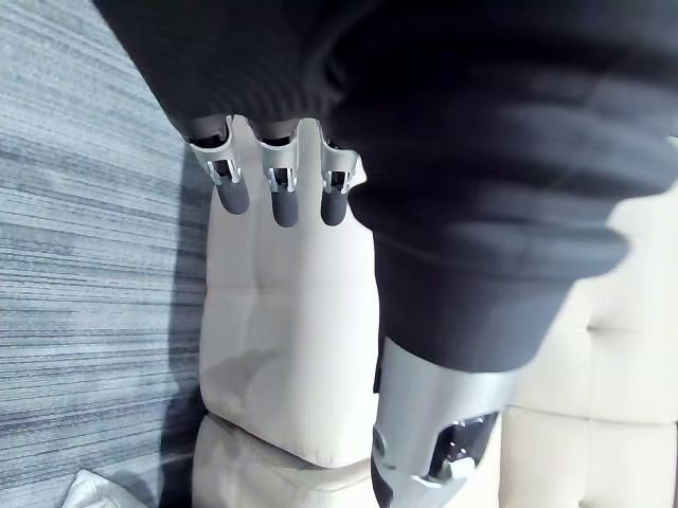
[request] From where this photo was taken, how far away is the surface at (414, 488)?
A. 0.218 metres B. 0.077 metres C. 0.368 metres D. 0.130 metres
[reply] B
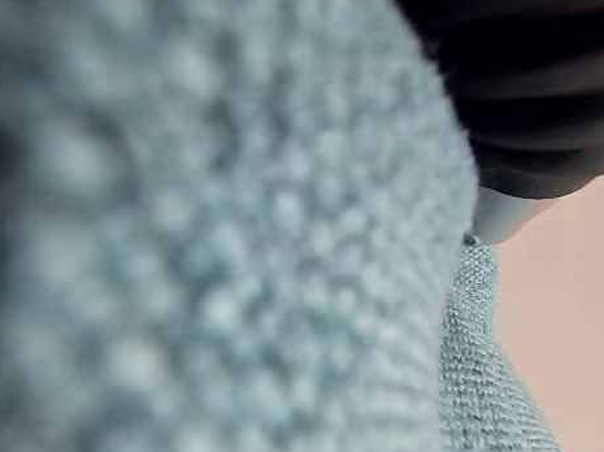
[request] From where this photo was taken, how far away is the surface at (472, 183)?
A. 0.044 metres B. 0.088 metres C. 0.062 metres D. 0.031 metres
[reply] C
